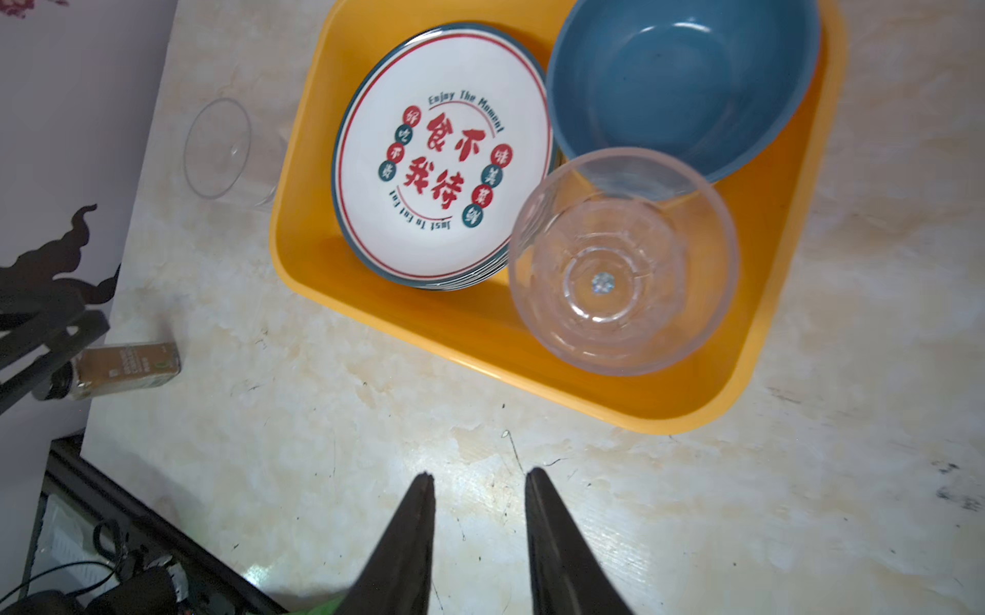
Question: fingers to the blue bowl at (x=682, y=78) how far
Answer: About 0.23 m.

